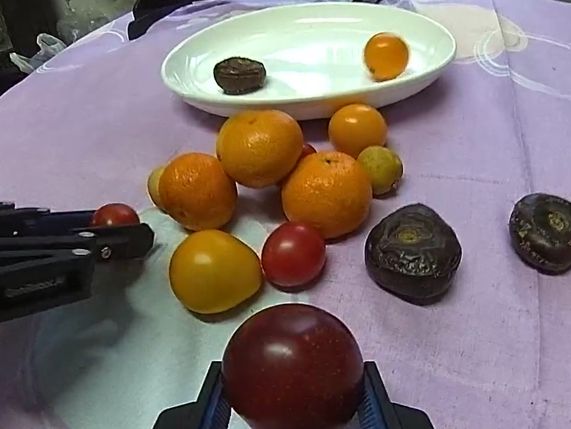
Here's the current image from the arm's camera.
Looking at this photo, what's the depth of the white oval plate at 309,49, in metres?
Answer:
Approximately 0.378 m.
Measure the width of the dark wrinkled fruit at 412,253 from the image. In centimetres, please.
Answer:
Approximately 4.4 cm.
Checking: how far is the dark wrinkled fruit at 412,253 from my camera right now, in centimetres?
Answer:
Approximately 17.9 cm.
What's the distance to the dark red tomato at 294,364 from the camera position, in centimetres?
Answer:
Approximately 9.7 cm.
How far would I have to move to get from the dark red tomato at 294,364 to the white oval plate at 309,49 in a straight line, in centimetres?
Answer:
Approximately 36.9 cm.
